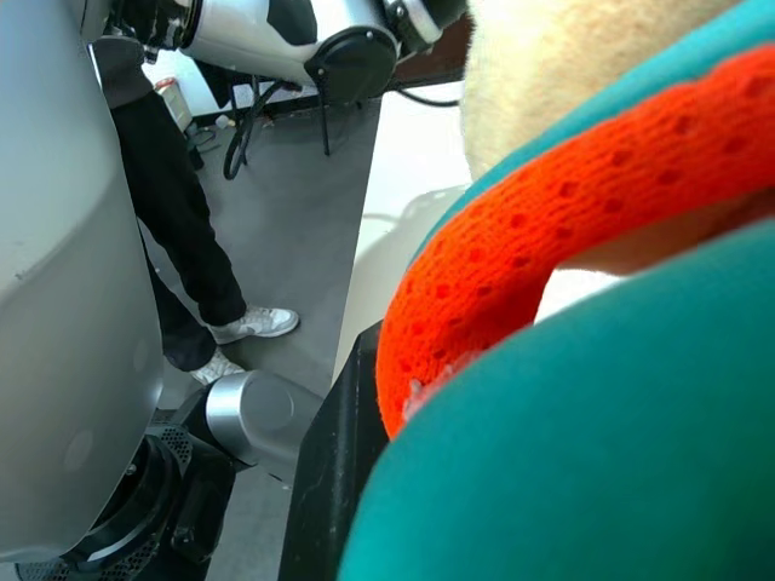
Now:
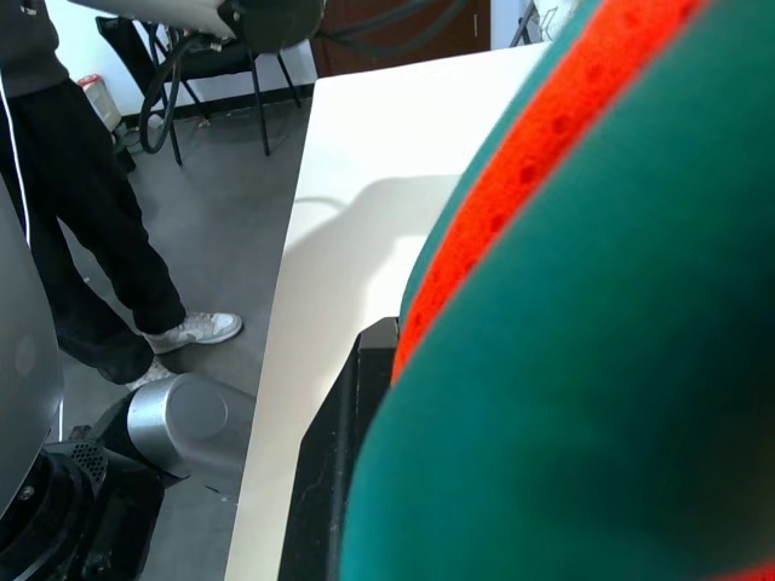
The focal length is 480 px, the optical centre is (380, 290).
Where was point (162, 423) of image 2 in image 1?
[237, 414]
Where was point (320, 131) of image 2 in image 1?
[386, 143]
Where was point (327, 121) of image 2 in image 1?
[393, 133]
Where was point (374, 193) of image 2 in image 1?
[438, 206]
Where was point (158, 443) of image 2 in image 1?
[232, 432]
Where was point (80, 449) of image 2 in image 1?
[169, 433]
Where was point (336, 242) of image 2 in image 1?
[400, 253]
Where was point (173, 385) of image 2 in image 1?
[246, 380]
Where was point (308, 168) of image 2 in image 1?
[374, 180]
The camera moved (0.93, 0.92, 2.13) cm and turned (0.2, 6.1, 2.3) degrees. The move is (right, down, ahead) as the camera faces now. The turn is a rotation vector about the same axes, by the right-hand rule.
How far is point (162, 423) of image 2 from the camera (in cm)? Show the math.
Match in image 1: (237, 414)
Lens distortion: small
Without the rotation = (237, 414) rotated by (-0.2, -6.1, -2.3) degrees = (185, 427)
Shift in x = 185 - 162 = 23 px
Pixels from centre = 185 - 380 = -195 px
Depth = (focal length · move right - pixels from centre · move ahead) / shift = (480 · 0.93 - (-195) · 2.13) / 23 = (446.4 - (-415.35)) / 23 = 861.75 / 23 = 37.5 cm
